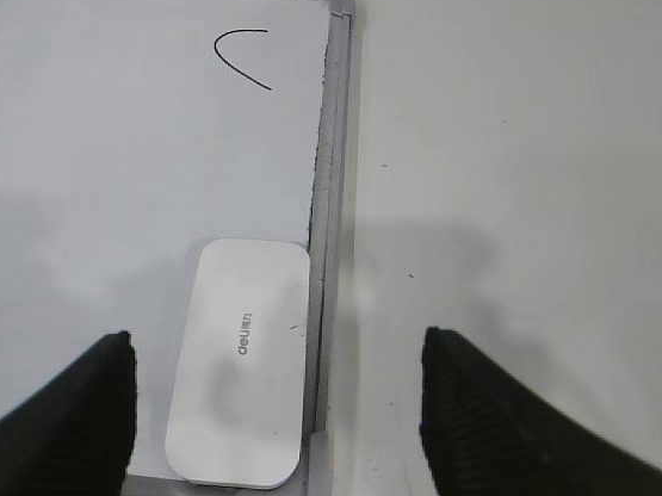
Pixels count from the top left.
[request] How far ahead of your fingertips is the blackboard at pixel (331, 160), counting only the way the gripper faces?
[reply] 0.294 m.
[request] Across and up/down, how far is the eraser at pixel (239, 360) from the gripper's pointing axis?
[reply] Left by 0.016 m, then down by 0.091 m.
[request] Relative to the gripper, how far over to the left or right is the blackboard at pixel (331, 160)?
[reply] Right by 0.043 m.
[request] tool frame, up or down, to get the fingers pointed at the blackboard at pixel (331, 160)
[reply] Down.
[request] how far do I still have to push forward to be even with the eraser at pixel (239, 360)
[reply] 0.131 m.
